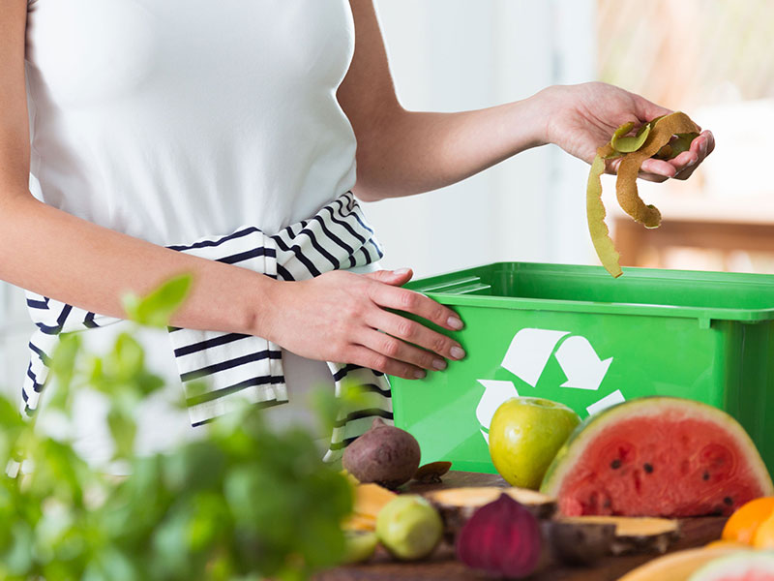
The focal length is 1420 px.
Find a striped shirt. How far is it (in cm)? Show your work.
Position in the image: (240, 351)
Edges: (28, 372), (379, 256)
Span in pixels = sqrt((379 - 28)^2 + (372 - 256)^2) = 370 px
Physical span ≈ 36.0 cm
Distance from the camera = focal length * physical span / span in pixels = 1420 * 36.0 / 370 = 138.2 cm
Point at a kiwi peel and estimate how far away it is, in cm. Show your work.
Position in the image: (631, 162)
Edges: (594, 247), (677, 111)
Span in pixels = sqrt((677 - 594)^2 + (247 - 111)^2) = 159 px
Physical span ≈ 14.9 cm
Distance from the camera = focal length * physical span / span in pixels = 1420 * 14.9 / 159 = 133.1 cm
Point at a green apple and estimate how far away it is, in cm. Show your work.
Position in the image: (528, 438)
Edges: (503, 477), (551, 401)
Span in pixels = sqrt((551 - 503)^2 + (477 - 401)^2) = 90 px
Physical span ≈ 7.3 cm
Distance from the camera = focal length * physical span / span in pixels = 1420 * 7.3 / 90 = 115.2 cm
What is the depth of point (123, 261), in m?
1.293
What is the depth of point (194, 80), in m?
1.379
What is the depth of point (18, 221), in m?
1.283
